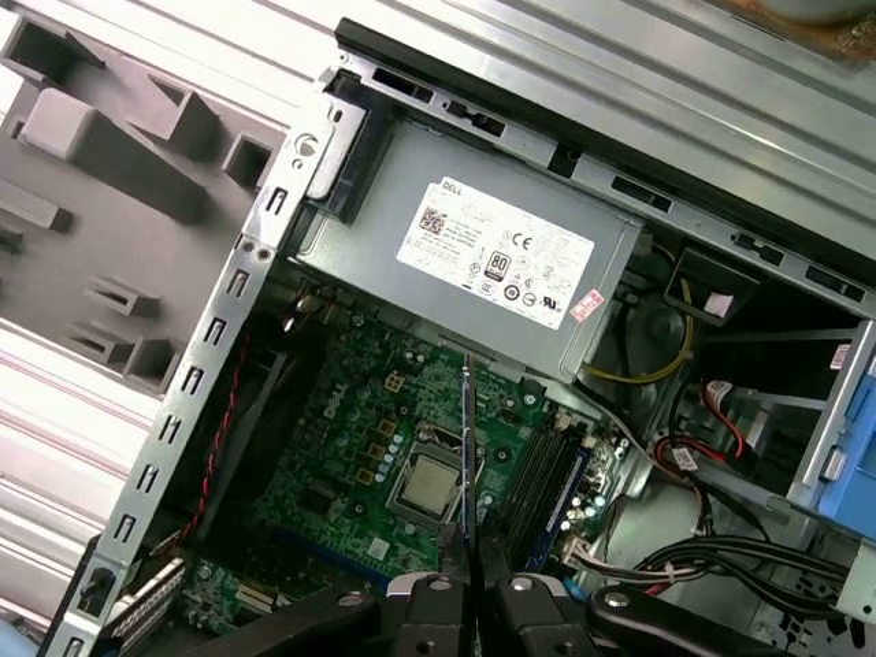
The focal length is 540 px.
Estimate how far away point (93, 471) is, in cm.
38.7
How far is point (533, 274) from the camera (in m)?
0.238
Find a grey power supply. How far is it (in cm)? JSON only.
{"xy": [463, 236], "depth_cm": 23.8}
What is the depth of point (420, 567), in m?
0.372
